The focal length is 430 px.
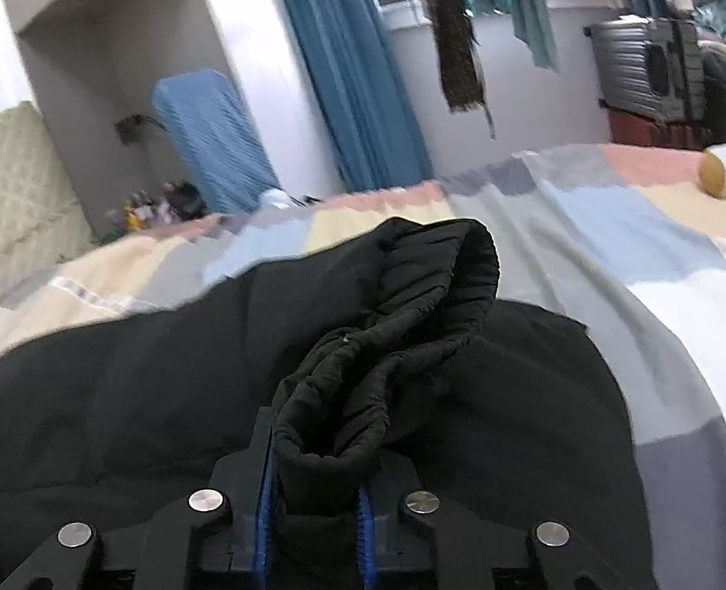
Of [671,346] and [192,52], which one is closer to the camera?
[671,346]

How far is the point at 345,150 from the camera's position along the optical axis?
190.9cm

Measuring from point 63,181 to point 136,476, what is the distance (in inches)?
43.46

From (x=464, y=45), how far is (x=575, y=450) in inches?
46.95

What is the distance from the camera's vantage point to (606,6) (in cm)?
138.9

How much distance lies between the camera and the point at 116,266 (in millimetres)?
696

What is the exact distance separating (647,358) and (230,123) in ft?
3.60

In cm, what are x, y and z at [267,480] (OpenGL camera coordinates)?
(-1.9, -3.8, -8.1)

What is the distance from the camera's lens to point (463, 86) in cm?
110.4

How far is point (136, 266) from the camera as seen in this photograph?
2.345 feet

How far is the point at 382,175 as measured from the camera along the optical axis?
1.96 metres

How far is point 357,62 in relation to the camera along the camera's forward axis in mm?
1694

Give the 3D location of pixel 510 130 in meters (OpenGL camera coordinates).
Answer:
(0.725, 0.780, -1.874)

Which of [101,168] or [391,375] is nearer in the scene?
[391,375]

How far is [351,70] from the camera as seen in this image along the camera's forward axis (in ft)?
5.62

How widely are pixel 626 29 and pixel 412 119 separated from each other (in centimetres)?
107.1

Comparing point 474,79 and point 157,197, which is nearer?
point 474,79

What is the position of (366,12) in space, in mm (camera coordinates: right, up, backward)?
(56, 1223, -1578)

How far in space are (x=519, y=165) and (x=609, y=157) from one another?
167 mm

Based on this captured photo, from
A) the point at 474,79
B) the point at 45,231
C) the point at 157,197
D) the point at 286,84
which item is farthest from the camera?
the point at 286,84

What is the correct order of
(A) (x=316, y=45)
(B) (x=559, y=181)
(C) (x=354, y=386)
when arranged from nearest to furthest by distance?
(C) (x=354, y=386)
(B) (x=559, y=181)
(A) (x=316, y=45)

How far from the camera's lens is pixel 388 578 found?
61 millimetres

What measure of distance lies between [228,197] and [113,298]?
17.13 inches
